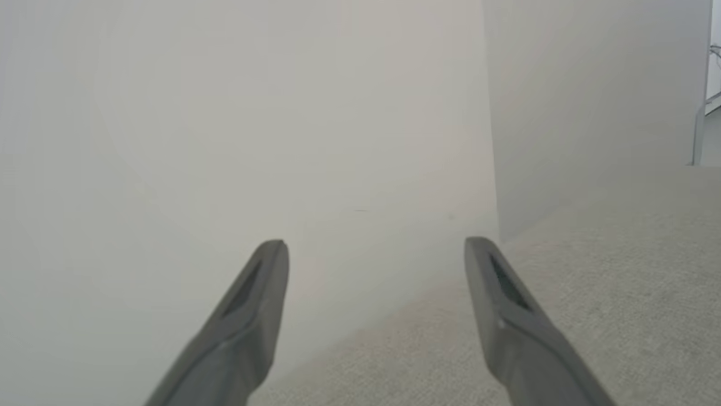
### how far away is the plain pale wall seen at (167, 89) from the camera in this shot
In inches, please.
15.4 in

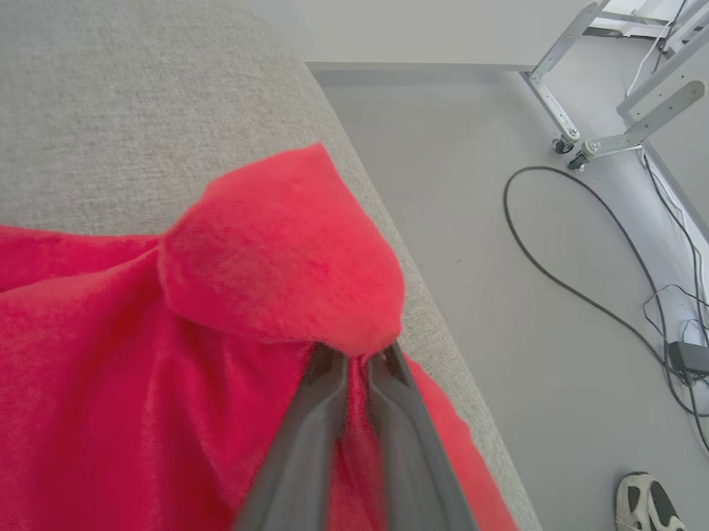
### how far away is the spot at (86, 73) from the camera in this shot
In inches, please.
7.0 in

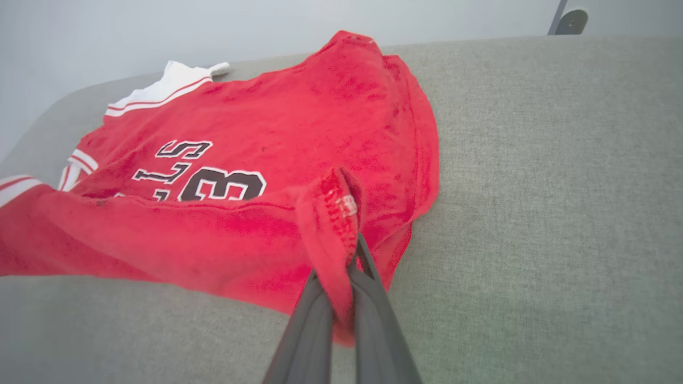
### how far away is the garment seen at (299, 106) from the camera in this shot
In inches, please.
10.0 in

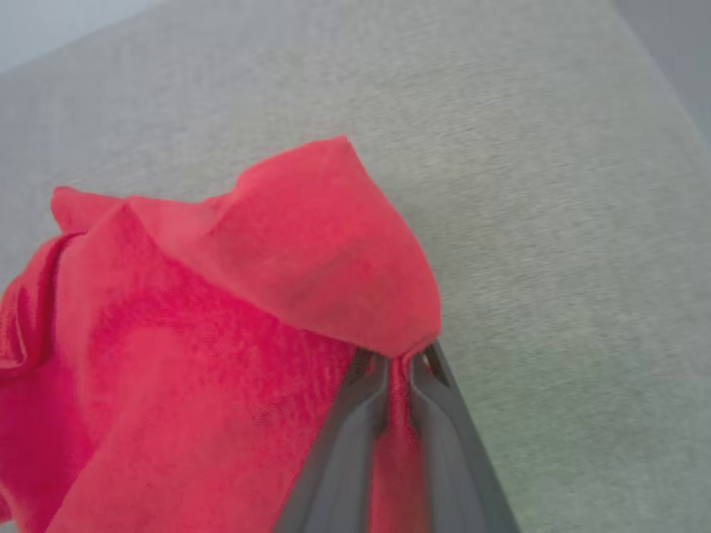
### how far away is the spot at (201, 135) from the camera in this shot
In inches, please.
9.5 in

